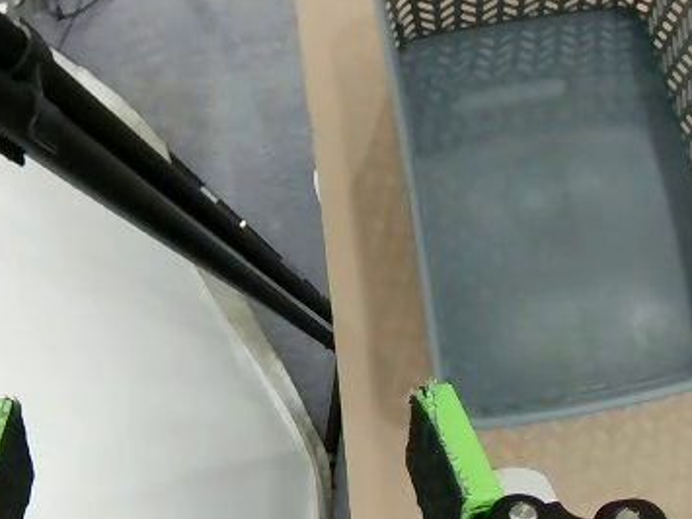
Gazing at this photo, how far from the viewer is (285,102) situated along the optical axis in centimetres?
151.3

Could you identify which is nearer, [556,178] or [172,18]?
[556,178]

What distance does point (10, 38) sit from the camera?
29.4 centimetres

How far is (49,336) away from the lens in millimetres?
658

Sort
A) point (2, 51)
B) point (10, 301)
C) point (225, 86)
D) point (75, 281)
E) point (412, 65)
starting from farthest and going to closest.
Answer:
point (225, 86), point (75, 281), point (10, 301), point (412, 65), point (2, 51)

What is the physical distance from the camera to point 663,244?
0.473 metres

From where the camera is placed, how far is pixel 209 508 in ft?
2.647

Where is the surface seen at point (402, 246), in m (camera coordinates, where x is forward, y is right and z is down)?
(0.504, 0.041, -0.009)

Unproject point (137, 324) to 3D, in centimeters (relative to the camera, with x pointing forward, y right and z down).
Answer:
(91.8, -27.7, 9.0)

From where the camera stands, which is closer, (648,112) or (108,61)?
(648,112)

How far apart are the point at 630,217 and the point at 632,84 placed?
0.103 meters

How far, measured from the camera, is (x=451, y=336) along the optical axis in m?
0.482

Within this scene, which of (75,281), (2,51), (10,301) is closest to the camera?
(2,51)

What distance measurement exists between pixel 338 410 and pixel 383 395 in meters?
0.907

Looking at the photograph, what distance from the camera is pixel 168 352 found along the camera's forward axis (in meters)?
0.968

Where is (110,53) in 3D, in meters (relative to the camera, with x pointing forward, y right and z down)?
(1.617, -0.572, -0.505)

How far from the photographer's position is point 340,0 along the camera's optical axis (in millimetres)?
554

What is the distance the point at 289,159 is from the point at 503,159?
3.347 ft

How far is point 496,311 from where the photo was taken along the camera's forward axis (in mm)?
481

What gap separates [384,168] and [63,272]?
45.9 cm

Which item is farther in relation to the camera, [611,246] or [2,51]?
[611,246]

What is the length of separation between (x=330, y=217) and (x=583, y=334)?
0.653 ft

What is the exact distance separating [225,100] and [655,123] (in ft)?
3.908
